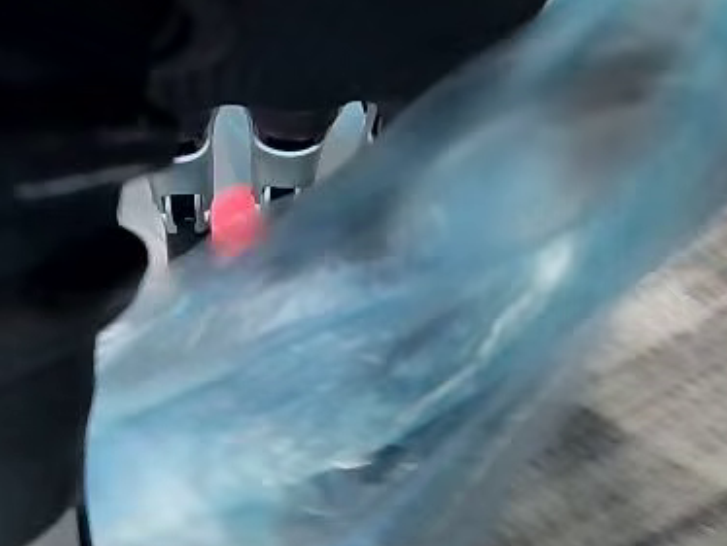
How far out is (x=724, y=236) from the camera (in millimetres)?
410

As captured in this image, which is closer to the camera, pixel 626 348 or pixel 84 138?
pixel 84 138

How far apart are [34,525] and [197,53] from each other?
59 mm

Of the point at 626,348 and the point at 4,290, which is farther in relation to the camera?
the point at 626,348

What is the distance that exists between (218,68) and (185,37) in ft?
0.03

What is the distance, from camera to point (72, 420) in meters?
0.07

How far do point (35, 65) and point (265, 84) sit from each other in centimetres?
3.2

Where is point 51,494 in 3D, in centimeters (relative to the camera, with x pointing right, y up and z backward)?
(-3.8, -2.7, -6.5)

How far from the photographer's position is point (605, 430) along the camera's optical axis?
358mm

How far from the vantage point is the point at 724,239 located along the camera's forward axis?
0.41m

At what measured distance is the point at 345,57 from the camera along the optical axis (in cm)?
7.2

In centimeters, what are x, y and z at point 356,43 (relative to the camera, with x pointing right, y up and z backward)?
(-0.1, 2.6, -7.0)

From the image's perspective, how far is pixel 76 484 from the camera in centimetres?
7.3

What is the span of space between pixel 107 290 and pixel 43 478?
0.03 m

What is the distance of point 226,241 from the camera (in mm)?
164

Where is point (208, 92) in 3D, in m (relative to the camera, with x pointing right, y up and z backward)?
(-0.020, 0.024, -0.076)

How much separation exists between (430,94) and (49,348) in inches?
4.48

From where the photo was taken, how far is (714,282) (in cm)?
39.4

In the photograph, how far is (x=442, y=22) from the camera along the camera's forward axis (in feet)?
0.24
